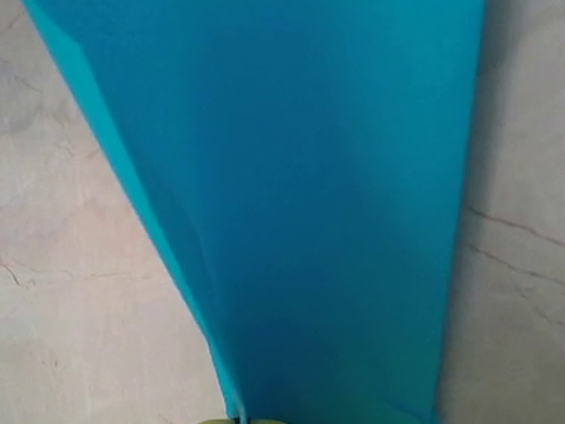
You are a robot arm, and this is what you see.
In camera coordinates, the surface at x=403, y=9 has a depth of seven centimetres.
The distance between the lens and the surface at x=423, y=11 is seven centimetres.
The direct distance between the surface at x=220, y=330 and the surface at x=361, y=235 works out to three centimetres.
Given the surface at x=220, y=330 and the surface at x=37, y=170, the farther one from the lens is the surface at x=37, y=170.
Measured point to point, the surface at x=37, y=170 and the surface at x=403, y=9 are eleven centimetres apart.
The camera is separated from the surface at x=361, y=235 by eight centimetres.
